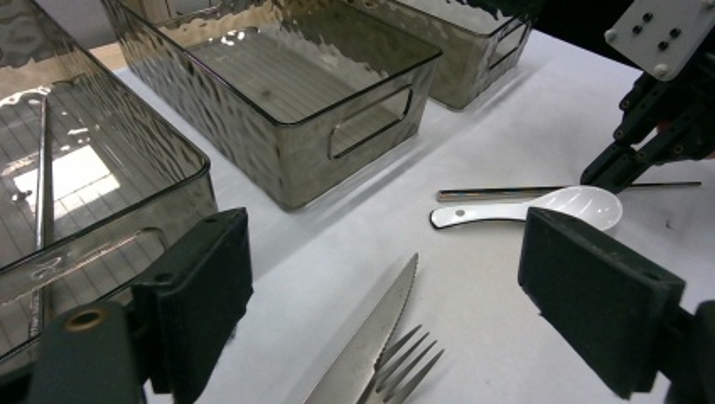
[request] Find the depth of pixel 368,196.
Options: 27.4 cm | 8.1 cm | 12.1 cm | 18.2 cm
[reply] 27.4 cm
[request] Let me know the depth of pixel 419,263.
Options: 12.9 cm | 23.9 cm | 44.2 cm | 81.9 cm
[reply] 23.9 cm
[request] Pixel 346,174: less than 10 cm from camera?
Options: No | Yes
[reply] No
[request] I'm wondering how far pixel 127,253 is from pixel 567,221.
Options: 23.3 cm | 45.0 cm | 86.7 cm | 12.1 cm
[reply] 23.3 cm
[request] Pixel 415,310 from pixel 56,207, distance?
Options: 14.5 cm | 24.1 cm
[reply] 24.1 cm
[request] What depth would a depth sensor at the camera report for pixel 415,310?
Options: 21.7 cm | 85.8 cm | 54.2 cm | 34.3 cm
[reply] 21.7 cm
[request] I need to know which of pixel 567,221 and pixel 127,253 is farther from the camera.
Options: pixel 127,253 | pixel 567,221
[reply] pixel 127,253
